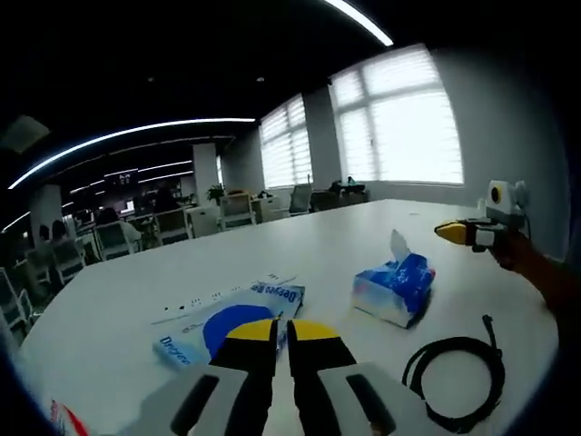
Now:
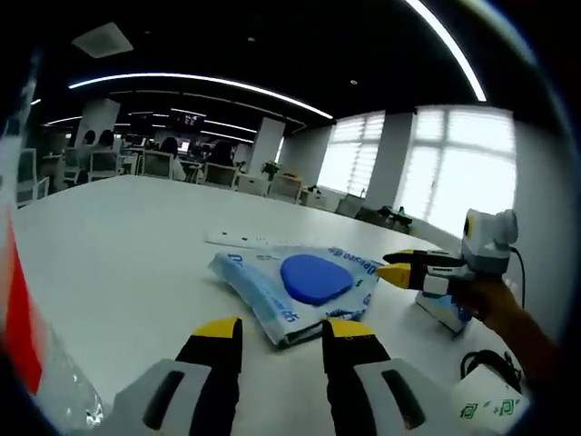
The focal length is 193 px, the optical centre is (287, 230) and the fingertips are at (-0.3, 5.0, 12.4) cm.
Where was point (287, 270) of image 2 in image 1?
[208, 334]
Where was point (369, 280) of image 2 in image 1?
[292, 308]
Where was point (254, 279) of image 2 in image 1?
[181, 356]
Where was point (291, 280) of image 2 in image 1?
[213, 343]
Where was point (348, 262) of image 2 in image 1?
[268, 296]
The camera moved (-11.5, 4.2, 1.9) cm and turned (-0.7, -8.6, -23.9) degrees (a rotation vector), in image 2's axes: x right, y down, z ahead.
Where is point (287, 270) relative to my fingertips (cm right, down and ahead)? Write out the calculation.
In image 1: (208, 334)
Lens distortion: too large to triangulate
Depth ≈ 20.4 cm
Right of the camera = (x - centre x) · depth / focal length = (287 - 287) · 20.4 / 193 = 0.0 cm
Down from the camera = (y - centre y) · depth / focal length = (270 - 230) · 20.4 / 193 = 4.2 cm
From the fingertips = (right, down, depth) - fingertips = (0.0, 4.2, 20.4) - (-0.3, 5.0, 12.4) = (0.3, -0.8, 8.0) cm
Would the fingertips close on that exact spot? no
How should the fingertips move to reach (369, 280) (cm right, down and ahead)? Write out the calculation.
In image 1: (292, 308)
Lens distortion: too large to triangulate
Depth ≈ 24.0 cm
Right of the camera ≈ 11.3 cm
Down from the camera ≈ 6.8 cm
From the fingertips = (right, down, depth) - fingertips = (11.3, 6.8, 24.0) - (-0.3, 5.0, 12.4) = (11.6, 1.8, 11.6) cm
Would the fingertips close on that exact spot? no
